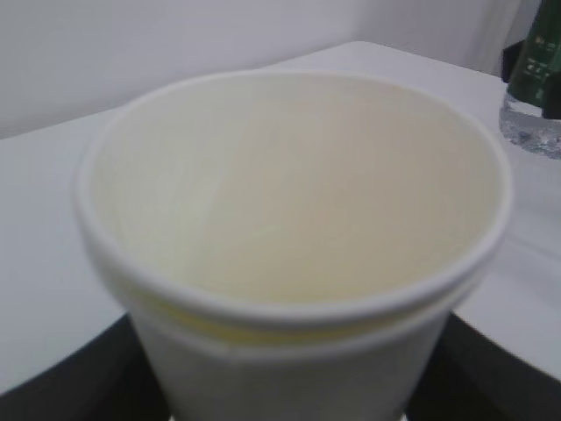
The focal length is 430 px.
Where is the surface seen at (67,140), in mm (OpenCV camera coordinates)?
(-175, -46, 358)

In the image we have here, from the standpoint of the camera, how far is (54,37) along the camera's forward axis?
1.221 feet

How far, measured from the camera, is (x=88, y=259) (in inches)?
9.78

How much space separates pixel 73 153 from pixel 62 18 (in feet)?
0.403

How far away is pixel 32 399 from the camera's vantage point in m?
0.064

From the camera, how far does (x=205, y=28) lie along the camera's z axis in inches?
19.41

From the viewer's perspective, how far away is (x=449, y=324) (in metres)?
0.086

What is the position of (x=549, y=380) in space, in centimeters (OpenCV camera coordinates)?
(4.2, 2.9, 6.8)

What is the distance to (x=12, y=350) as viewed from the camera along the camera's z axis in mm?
197

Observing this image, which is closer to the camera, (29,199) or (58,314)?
(58,314)

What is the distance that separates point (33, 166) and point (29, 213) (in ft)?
0.200

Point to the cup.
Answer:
[289,238]

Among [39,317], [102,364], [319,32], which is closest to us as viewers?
[102,364]

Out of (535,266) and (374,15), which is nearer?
(535,266)

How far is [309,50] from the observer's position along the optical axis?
65.7 centimetres

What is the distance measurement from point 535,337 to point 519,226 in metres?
0.107

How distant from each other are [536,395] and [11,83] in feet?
1.365

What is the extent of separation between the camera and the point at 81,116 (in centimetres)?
42.7
